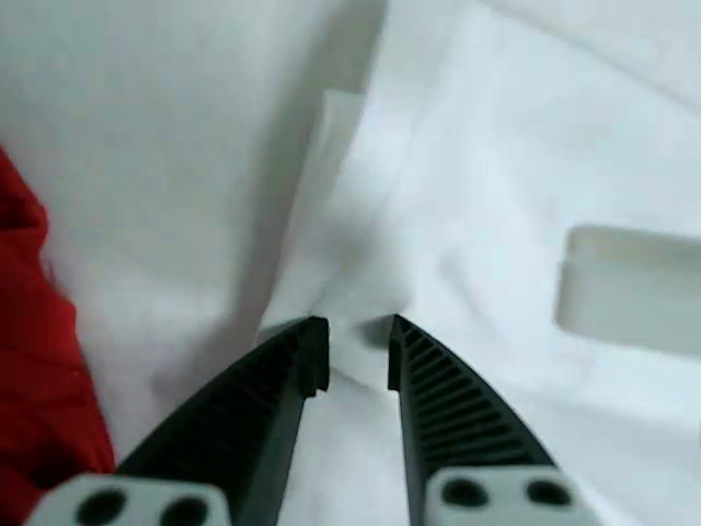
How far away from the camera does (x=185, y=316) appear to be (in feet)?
0.419

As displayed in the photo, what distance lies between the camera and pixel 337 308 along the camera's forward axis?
13.1cm

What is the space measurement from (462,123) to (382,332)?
57 mm

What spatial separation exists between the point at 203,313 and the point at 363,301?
0.041 meters

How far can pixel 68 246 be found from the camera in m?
0.121

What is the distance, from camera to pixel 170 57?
0.106 m

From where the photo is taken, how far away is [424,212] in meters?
0.120

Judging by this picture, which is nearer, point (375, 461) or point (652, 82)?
point (652, 82)

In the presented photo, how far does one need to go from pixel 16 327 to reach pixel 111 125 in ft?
0.164

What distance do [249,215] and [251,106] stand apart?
0.025 meters

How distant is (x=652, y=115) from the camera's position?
111 mm

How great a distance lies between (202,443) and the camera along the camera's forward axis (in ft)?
0.283

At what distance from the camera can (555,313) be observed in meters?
0.130

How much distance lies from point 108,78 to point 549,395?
135 mm

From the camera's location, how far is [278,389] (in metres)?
0.101

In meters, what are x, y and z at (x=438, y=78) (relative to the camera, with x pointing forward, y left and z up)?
(0.109, -0.020, 0.041)

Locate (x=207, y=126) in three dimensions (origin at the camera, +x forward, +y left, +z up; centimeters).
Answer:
(11.1, 3.2, 3.1)

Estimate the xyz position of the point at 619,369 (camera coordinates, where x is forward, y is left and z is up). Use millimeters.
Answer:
(135, -73, -29)

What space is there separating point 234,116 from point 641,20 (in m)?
0.089
